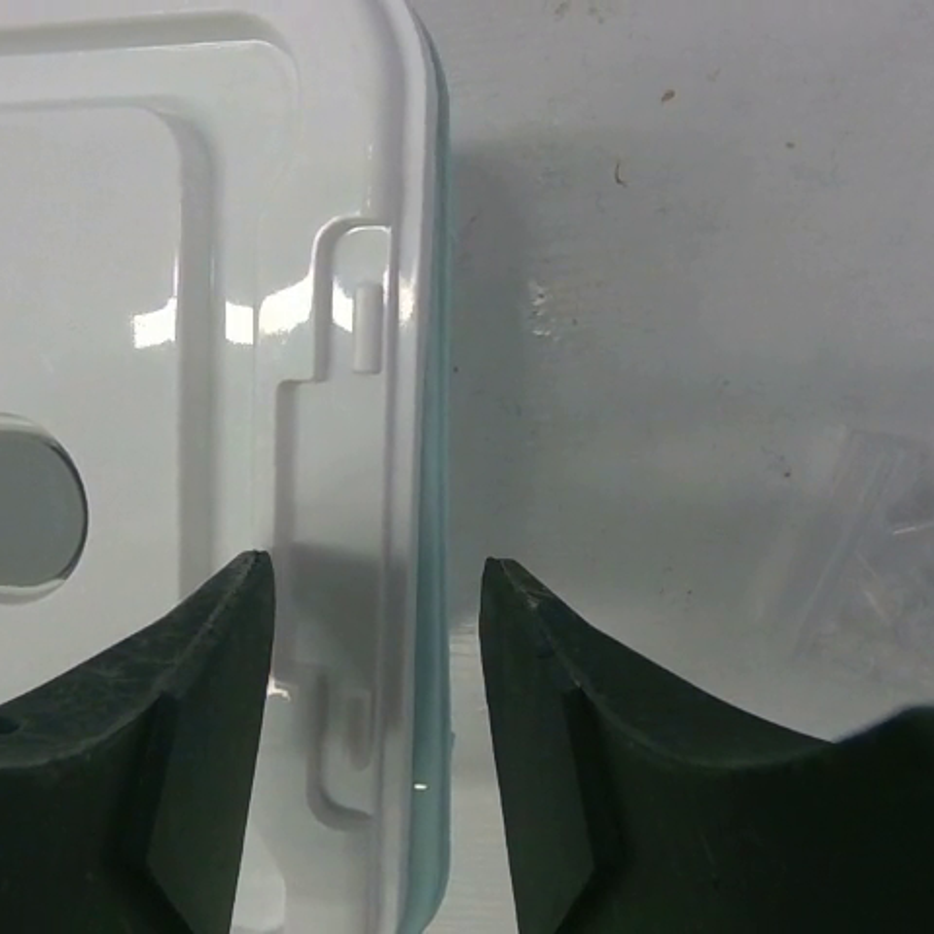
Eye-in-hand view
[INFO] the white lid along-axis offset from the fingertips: 5.7 cm
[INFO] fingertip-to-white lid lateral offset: 6.2 cm to the left
